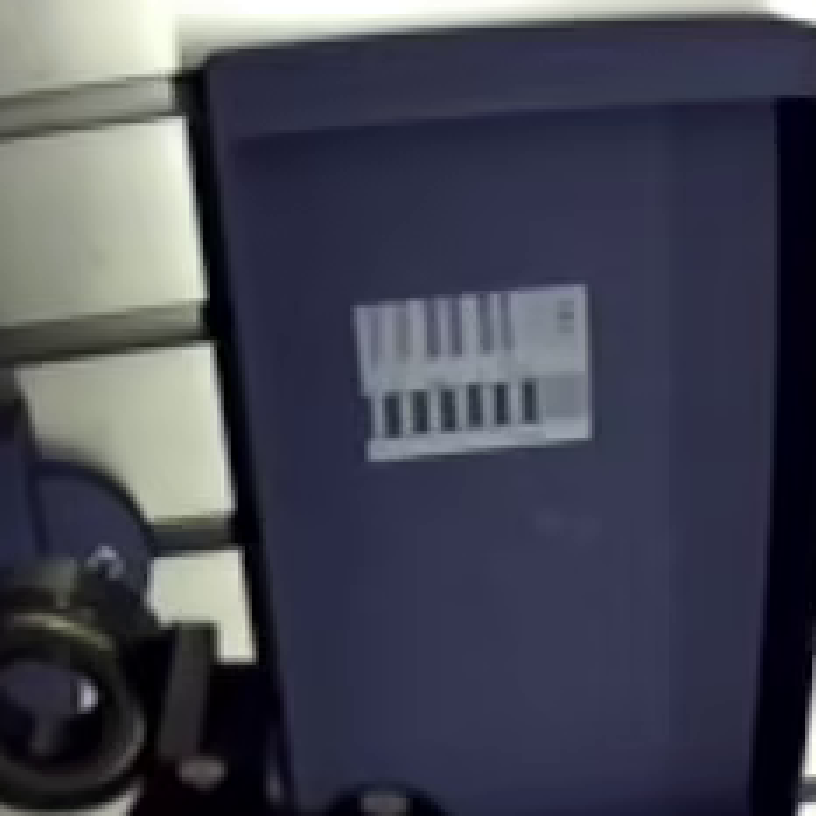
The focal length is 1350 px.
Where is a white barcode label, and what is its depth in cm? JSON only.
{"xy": [471, 355], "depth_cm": 28.6}
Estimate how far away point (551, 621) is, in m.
0.316
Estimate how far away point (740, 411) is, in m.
0.294
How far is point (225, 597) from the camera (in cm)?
31.5
